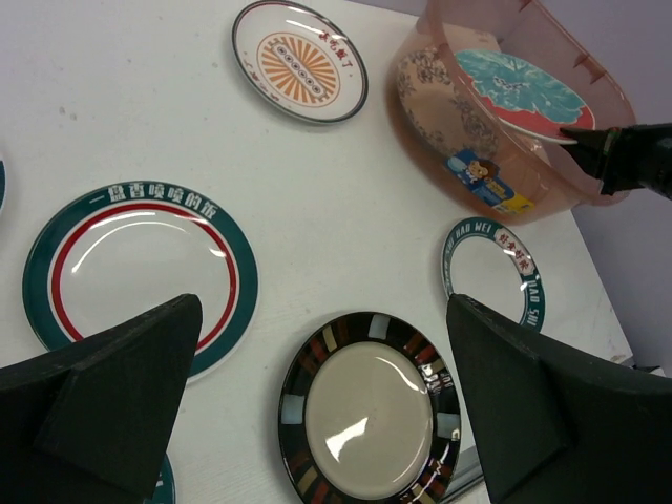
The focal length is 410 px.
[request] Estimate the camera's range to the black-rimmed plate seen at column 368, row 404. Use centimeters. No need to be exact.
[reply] 44 cm.
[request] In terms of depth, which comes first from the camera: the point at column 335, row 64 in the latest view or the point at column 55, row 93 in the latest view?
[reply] The point at column 55, row 93 in the latest view.
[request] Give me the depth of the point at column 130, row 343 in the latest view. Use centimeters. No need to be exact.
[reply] 10 cm.
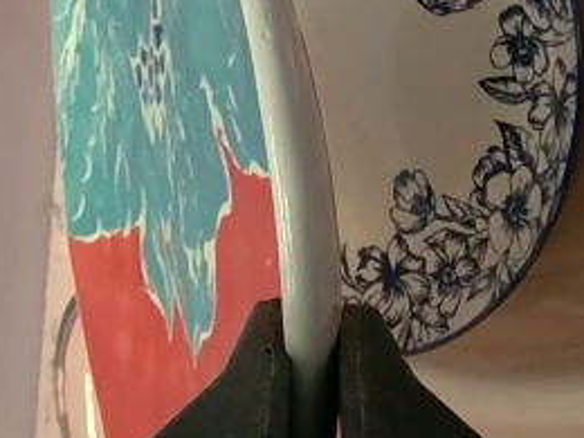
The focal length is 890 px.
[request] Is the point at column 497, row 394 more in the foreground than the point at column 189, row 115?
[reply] Nope.
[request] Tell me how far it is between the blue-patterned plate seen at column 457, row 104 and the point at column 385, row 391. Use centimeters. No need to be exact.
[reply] 21 cm.
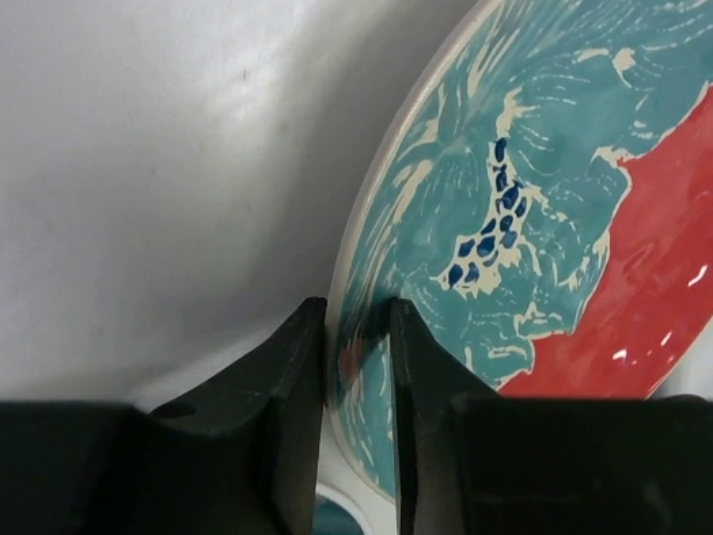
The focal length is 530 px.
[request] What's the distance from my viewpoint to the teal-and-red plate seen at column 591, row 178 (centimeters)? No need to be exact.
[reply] 17 cm.
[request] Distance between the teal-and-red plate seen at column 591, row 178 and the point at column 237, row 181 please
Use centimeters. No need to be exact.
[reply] 12 cm.
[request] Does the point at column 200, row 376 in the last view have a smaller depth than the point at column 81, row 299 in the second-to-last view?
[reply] Yep.
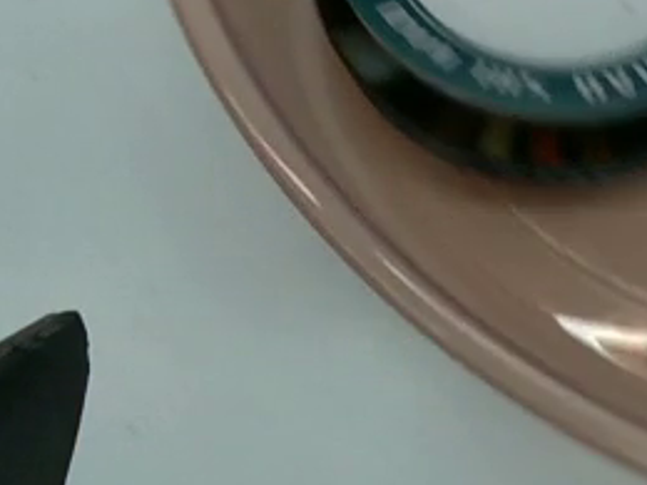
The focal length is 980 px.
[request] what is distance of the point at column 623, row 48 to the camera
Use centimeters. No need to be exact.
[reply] 39 cm.
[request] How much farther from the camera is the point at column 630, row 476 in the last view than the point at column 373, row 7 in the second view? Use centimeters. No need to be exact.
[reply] 10 cm.
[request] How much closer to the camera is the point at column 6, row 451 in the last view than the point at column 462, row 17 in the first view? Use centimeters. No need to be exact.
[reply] 56 cm.
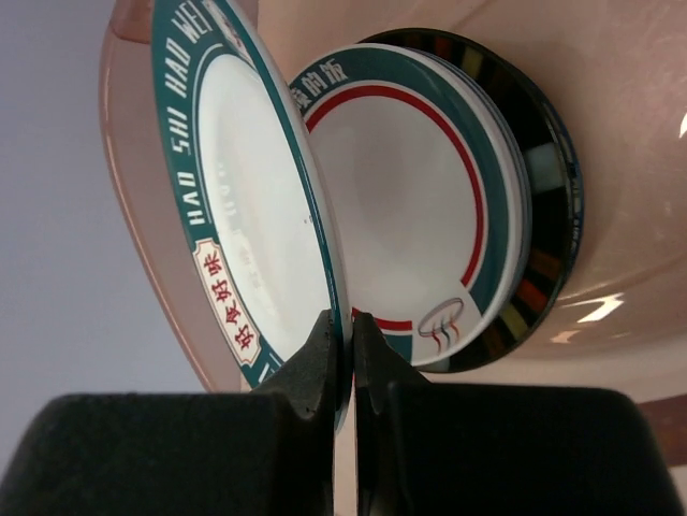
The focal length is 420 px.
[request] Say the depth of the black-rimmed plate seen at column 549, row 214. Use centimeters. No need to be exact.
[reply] 22 cm.
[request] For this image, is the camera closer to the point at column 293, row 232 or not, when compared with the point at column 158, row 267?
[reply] Yep.
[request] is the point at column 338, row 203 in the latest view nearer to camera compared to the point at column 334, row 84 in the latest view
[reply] Nope.
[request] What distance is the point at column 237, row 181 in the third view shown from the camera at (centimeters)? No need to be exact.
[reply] 12 cm.
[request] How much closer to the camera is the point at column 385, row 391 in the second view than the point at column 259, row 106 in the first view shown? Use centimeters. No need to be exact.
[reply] 41 cm.
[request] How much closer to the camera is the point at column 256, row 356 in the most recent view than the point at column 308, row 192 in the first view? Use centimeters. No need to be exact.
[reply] 25 cm.
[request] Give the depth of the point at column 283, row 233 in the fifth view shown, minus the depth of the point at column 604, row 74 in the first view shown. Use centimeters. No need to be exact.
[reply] -45 cm.
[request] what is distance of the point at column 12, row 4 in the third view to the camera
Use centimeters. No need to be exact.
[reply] 9 cm.
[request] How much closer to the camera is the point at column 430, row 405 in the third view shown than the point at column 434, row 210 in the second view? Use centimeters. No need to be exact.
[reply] 24 cm.
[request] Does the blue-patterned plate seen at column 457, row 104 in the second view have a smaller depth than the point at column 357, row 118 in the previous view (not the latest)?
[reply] Yep.
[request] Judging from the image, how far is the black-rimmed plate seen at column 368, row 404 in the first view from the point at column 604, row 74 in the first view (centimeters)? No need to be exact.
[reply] 66 cm.
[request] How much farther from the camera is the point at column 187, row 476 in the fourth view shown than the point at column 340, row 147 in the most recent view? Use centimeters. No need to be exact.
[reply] 16 cm.
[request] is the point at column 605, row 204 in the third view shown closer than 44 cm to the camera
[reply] Yep.
